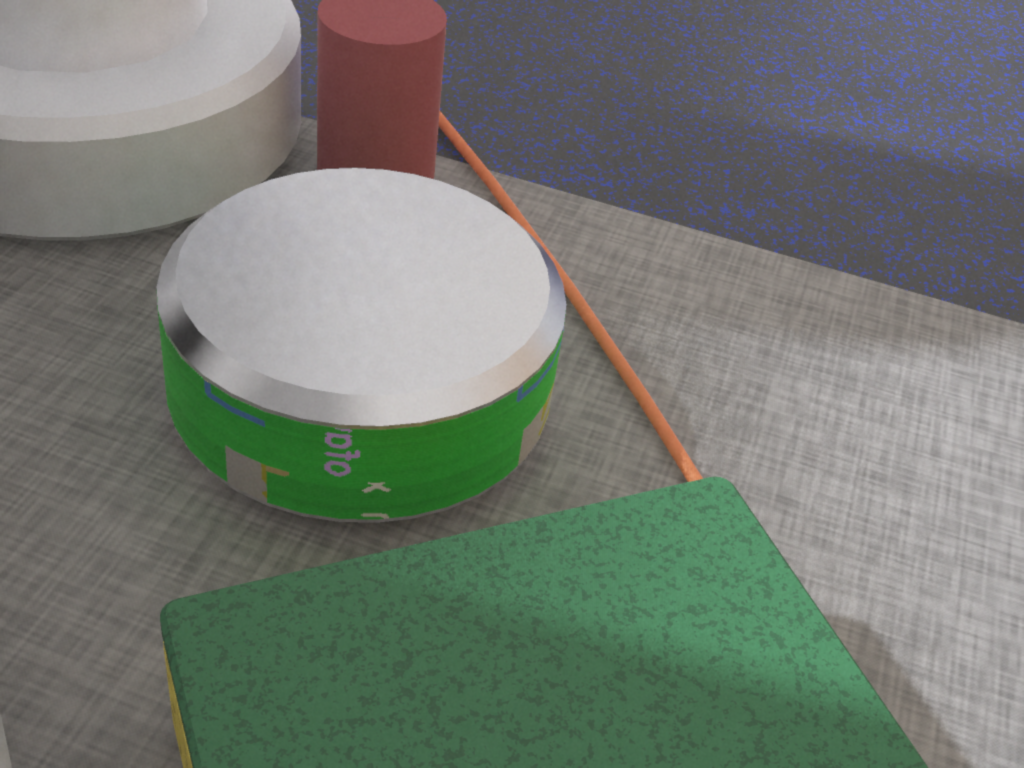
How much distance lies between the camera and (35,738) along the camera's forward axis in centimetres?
21.2

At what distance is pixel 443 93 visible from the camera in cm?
39.0

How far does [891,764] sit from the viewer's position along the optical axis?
0.621ft

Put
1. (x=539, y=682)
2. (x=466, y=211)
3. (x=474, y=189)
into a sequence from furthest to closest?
(x=474, y=189), (x=466, y=211), (x=539, y=682)

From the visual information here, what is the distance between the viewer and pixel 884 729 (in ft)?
0.636

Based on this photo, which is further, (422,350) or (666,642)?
(422,350)

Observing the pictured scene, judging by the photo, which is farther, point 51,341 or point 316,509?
point 51,341

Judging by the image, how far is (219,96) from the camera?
1.010 ft

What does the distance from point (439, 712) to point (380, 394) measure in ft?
0.219

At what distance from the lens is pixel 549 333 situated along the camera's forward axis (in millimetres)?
255

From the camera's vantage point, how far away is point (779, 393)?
0.299 m

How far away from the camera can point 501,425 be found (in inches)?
9.77

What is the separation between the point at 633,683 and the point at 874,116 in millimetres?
272

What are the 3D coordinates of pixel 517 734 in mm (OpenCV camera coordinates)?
(1, 52, 186)

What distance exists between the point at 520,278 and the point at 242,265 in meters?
0.058

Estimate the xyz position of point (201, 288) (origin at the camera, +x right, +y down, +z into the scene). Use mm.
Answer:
(-62, -19, 250)

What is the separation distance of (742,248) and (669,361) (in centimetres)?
5.6
